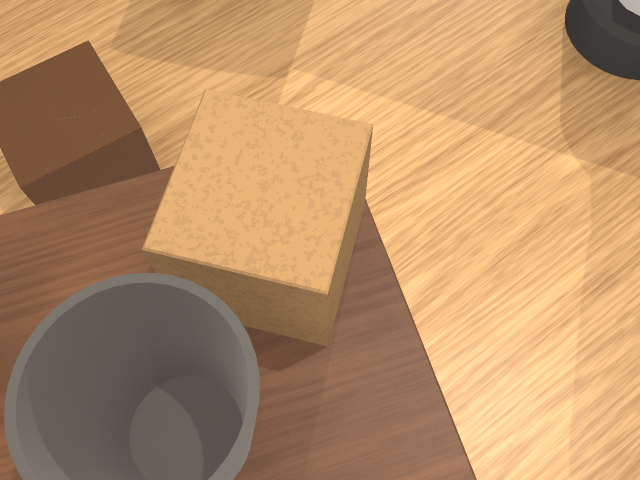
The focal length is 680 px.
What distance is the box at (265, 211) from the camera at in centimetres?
22.2

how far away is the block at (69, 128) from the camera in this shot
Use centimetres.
31.9

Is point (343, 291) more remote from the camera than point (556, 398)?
No.

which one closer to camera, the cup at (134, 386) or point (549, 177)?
cup at (134, 386)

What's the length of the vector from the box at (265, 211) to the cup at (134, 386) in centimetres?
8.3

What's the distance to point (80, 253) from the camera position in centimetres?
28.6

